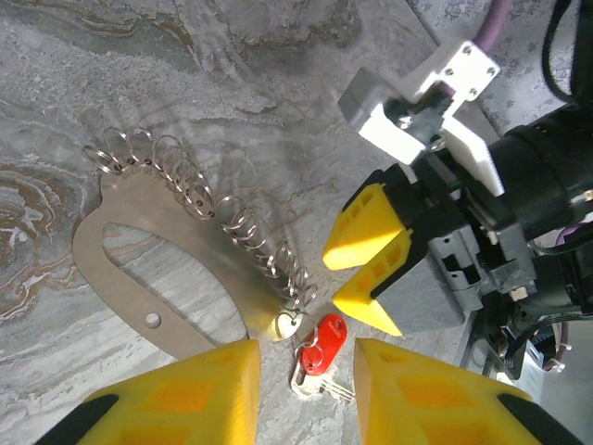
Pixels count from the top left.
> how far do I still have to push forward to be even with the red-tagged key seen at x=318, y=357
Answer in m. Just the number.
0.109
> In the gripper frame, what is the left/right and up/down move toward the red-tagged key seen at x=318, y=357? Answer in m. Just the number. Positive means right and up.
0.009, -0.111
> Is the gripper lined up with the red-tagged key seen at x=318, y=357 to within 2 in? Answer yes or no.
No.
